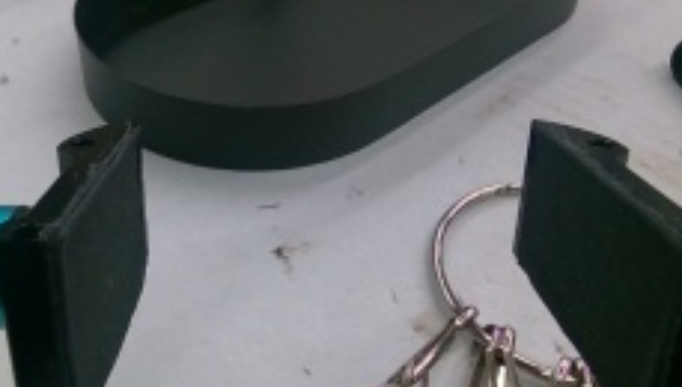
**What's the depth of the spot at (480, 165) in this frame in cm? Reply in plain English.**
The spot at (480, 165) is at a depth of 25.7 cm.

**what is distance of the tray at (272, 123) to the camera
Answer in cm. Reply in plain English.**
From the lens, the tray at (272, 123) is about 22.7 cm away.

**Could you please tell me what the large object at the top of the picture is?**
It is a dark, shallow tray with a raised rim and rounded ends.

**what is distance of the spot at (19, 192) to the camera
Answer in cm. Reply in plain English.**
From the look of it, the spot at (19, 192) is 22.3 cm from the camera.

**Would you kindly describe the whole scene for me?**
Two dark gripper fingers stand apart over a whitish surface with some dark marks and smudges. Beyond them is a dark, shallow tray with rounded ends, and a metal ring with several metal clasps attached lies towards the lower right. Small parts of other objects show at the left and right edges.

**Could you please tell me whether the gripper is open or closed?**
The gripper is open.

